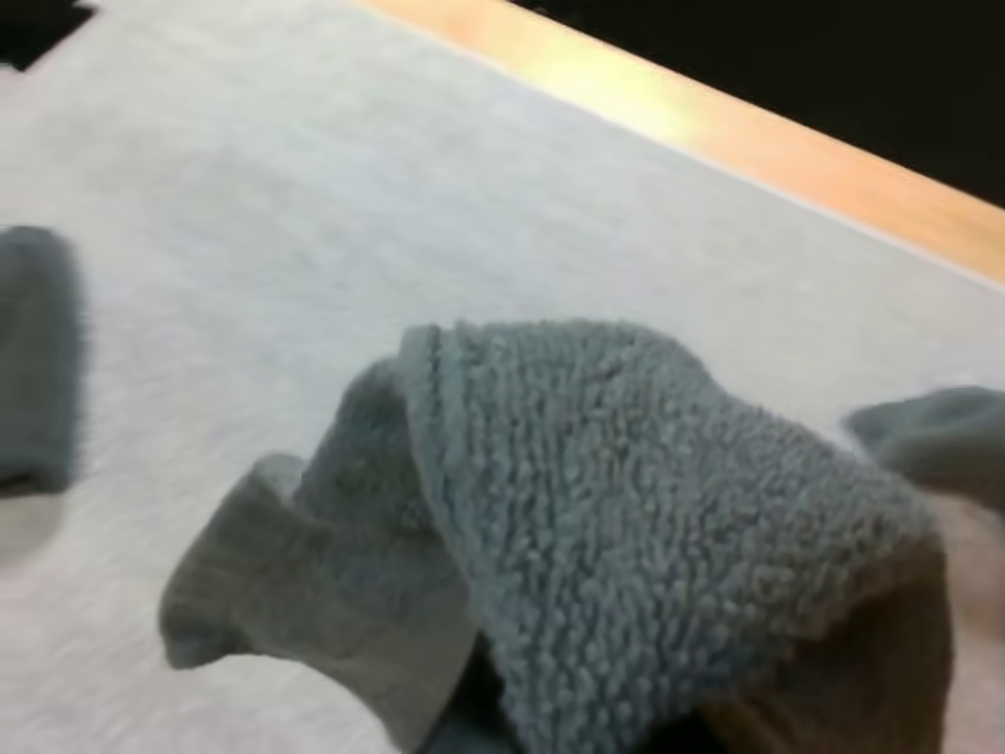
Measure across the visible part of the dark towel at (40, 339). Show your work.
True span ≈ 13.5 cm
Opposite edges: (40, 230), (40, 490)
Apparent span = 490 - 230 = 260 px
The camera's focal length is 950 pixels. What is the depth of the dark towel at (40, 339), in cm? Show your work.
Depth = focal length · true span / apparent span = 950 · 13.5 / 260 = 49.3 cm
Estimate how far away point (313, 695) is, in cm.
42.8
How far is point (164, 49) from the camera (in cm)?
62.1
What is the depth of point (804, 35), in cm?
59.6
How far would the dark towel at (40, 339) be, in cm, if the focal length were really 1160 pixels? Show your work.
Depth = focal length · true span / apparent span = 1160 · 13.5 / 260 = 60.2 cm
